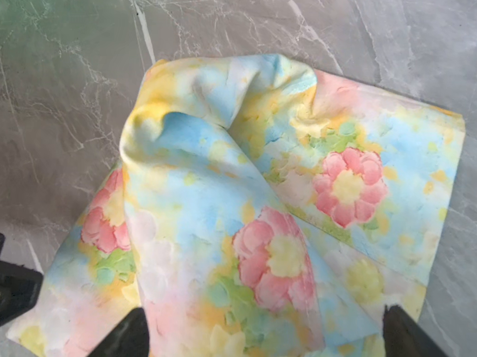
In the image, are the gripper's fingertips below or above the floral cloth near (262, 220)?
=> below
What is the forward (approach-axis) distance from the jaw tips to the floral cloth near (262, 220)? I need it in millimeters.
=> 59
